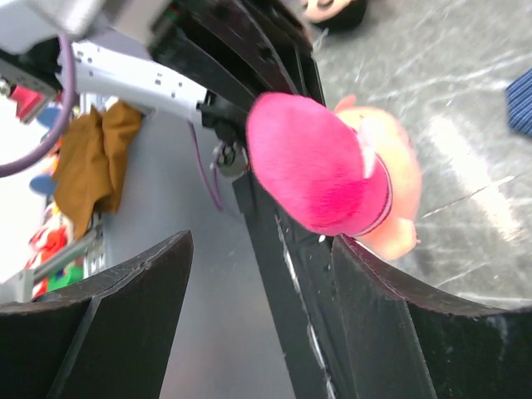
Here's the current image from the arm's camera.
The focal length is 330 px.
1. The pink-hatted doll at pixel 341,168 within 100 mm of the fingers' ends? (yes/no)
yes
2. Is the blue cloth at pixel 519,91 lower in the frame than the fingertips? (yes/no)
no
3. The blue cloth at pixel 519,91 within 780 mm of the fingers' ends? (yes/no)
yes
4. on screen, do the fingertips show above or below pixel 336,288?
above
